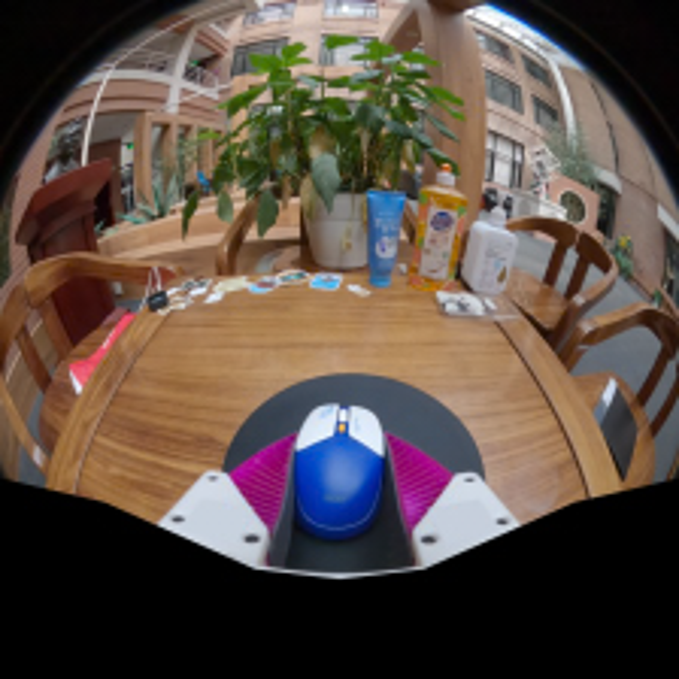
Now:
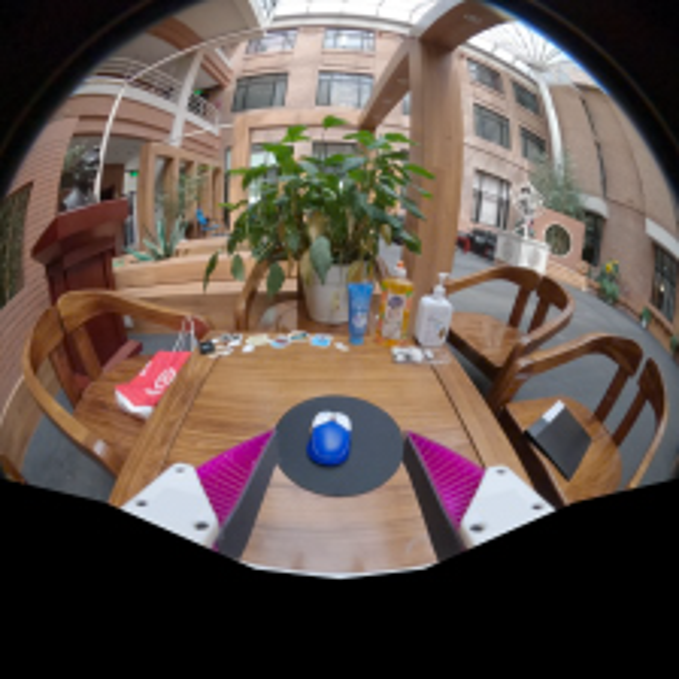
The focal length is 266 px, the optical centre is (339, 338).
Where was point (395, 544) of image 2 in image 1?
out of view
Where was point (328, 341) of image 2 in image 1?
[338, 281]
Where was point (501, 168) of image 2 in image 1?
[514, 131]
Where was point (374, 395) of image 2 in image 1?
[420, 372]
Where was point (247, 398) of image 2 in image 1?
[192, 381]
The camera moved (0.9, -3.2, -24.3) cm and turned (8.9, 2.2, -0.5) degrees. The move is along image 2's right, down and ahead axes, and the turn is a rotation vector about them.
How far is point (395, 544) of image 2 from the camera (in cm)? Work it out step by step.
Match in image 1: out of view, so can't triangulate
Depth ~ 24.9 cm
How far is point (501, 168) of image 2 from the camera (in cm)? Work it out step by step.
Match in image 1: (514, 131)
Lens distortion: too large to triangulate
Depth ~ 547.7 cm
